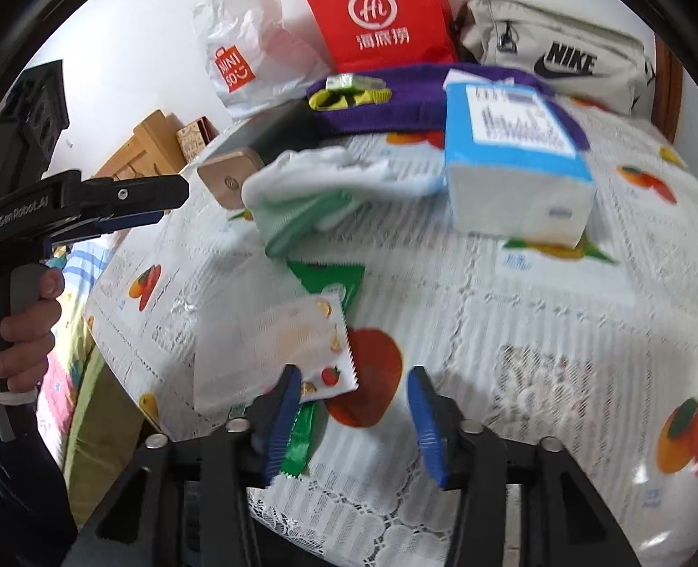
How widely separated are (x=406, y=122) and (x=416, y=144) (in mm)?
31

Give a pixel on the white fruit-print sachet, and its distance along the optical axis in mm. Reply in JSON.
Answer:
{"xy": [280, 350], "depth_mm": 147}

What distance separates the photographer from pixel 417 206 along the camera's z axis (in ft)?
0.633

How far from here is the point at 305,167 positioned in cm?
19.2

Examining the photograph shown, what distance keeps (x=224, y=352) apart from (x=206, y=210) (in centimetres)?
20.9

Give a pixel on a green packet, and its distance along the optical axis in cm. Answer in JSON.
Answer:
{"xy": [301, 441], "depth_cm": 12.0}

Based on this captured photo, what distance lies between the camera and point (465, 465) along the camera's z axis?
5.6cm

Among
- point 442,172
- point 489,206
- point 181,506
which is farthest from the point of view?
point 442,172

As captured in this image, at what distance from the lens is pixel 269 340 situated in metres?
0.154

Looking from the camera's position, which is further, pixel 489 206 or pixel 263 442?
pixel 489 206

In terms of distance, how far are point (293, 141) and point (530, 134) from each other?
216 millimetres

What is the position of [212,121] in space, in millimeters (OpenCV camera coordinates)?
(-458, -552, 746)

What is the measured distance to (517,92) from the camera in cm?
16.3

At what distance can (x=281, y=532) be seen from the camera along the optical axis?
96mm

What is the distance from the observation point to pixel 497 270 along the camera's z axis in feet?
0.474

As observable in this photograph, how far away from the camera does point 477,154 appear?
12.5cm

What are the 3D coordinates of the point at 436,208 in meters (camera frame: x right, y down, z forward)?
(0.061, -0.054, 0.187)

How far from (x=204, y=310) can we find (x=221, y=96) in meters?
0.548

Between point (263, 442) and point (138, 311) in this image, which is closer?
point (263, 442)
